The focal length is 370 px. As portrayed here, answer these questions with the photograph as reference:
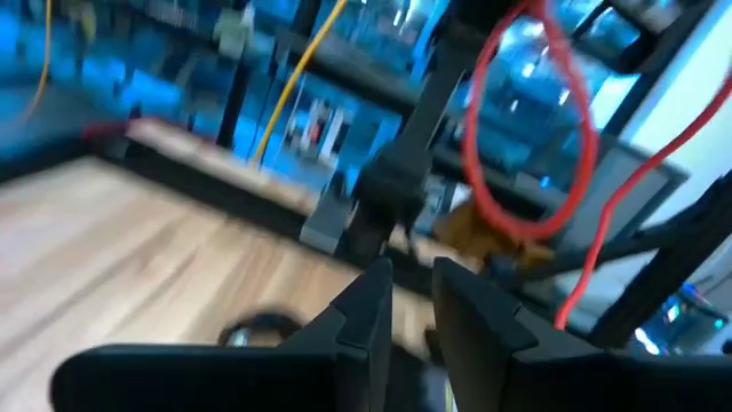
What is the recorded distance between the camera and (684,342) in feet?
7.405

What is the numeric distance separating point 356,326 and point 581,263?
0.480 meters

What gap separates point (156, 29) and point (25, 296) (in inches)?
64.78

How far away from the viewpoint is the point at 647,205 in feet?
3.346

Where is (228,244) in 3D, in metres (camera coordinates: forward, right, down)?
(0.428, -0.164, 0.040)

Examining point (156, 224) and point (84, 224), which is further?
point (156, 224)

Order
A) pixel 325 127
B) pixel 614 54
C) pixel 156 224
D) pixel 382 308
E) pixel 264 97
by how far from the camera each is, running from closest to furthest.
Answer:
pixel 382 308
pixel 614 54
pixel 156 224
pixel 264 97
pixel 325 127

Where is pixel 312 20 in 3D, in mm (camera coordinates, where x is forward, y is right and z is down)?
(853, -131, -439)

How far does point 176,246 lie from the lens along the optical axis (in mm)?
391

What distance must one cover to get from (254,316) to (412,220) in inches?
8.72

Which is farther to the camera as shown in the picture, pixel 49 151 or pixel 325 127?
pixel 325 127

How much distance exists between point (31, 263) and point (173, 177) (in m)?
0.202

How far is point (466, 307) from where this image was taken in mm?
73

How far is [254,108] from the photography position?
2441 millimetres

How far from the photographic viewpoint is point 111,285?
0.315 m

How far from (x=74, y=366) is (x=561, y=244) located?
1348mm

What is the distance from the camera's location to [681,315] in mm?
2262

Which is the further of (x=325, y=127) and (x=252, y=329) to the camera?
(x=325, y=127)

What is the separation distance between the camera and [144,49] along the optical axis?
254.6 cm

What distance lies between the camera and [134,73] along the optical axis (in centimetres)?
261.4

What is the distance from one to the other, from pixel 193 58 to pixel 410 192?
98.58 inches

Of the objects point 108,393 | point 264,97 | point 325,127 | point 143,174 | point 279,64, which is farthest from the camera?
point 325,127

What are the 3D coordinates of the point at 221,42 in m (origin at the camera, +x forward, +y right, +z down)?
(1.564, -0.631, -0.709)
